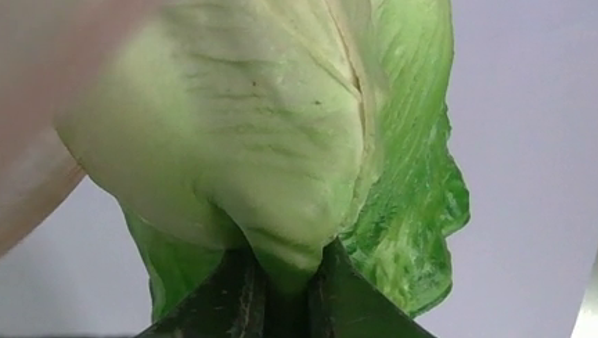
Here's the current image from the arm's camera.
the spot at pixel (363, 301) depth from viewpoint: 89 millimeters
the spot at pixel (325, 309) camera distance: 86 millimeters
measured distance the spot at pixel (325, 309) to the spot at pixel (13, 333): 647 millimeters
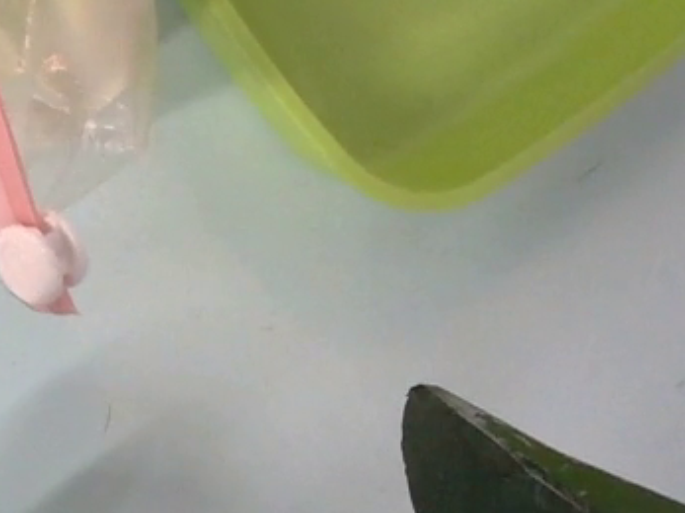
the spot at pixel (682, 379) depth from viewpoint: 548 millimeters
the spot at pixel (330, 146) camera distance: 366 millimeters
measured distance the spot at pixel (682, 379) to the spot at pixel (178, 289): 312 millimeters
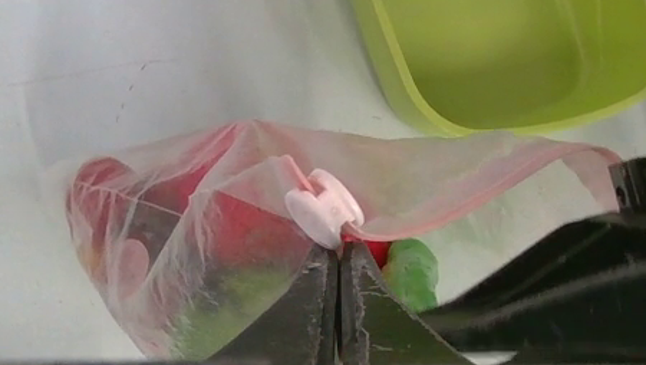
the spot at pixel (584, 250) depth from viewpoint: 174 millimeters
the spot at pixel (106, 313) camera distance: 435 millimeters
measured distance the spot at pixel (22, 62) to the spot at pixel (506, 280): 394 millimeters
